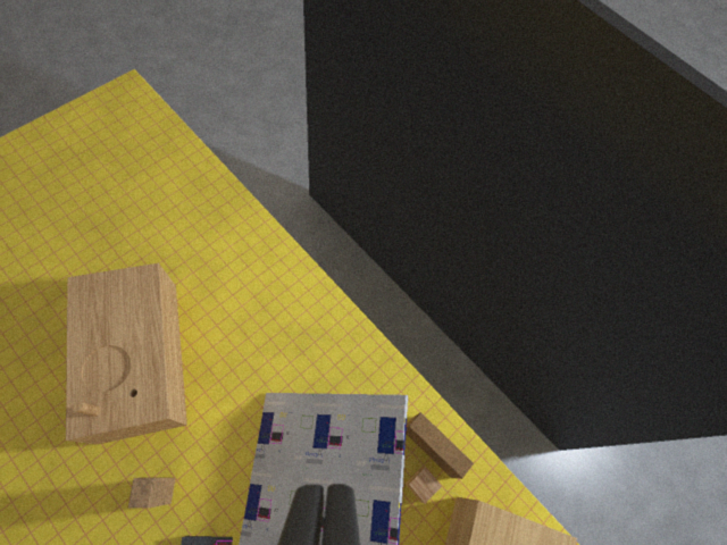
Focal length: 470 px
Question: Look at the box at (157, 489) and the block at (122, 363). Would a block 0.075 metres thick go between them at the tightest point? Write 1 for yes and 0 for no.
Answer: 0

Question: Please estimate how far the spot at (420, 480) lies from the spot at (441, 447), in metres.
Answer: 0.043

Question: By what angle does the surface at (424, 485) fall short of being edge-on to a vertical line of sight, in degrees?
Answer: 90

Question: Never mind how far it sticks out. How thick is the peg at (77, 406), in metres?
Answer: 0.009

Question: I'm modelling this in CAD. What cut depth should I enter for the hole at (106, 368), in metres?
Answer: 0.003

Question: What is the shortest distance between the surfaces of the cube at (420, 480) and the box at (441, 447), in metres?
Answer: 0.015

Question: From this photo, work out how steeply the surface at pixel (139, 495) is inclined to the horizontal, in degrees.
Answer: 0

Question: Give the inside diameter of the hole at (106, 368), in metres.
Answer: 0.047

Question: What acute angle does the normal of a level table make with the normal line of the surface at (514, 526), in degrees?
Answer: 0

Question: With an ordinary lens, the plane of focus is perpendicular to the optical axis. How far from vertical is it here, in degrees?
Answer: 66

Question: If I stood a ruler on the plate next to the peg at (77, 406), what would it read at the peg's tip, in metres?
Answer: 0.038

